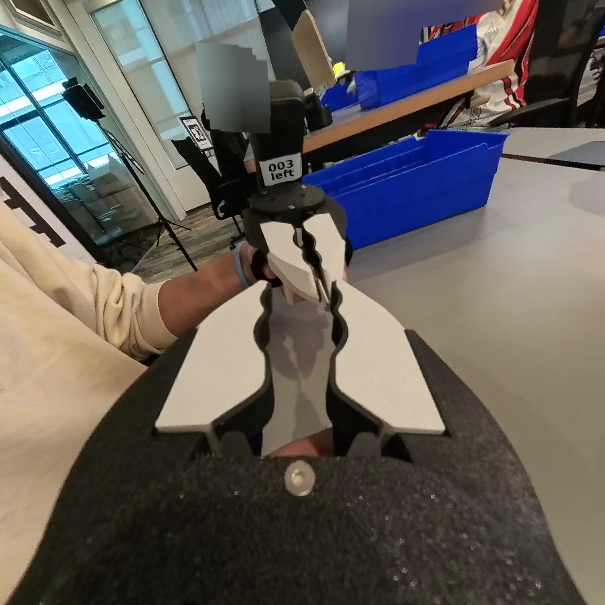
Operator: I need the actual distance from the surface at x=193, y=145 to the surface at x=228, y=209, not the on-screen one. I need it in m. Round it. Leave out the unit.
Robot: 0.6
Operator: I need the actual distance from the surface at x=602, y=109 to the surface at x=593, y=226, not the on-screen one. I need it in m. Round it. Leave out the unit.
Robot: 2.8
Operator: I need the actual distance from the surface at x=22, y=152 to the surface at x=8, y=20, not the on-screen one. I need it in m. Round it. Leave out the unit.
Robot: 1.7
Operator: The surface at x=593, y=226 and the surface at x=193, y=145: how much farther off is the second one, in m? Round it. Leave out the unit.
Robot: 1.8
Operator: the surface at x=602, y=109 further than 0.9 m from cam
Return a boolean.
Robot: true
Operator: i need the depth for the surface at x=228, y=209
I need it in m. Round it. Leave out the unit.
Robot: 2.2
Operator: For this image, is the camera closer to the surface at x=222, y=206 or not, when compared with the surface at x=8, y=20? Return a boolean.
Robot: true
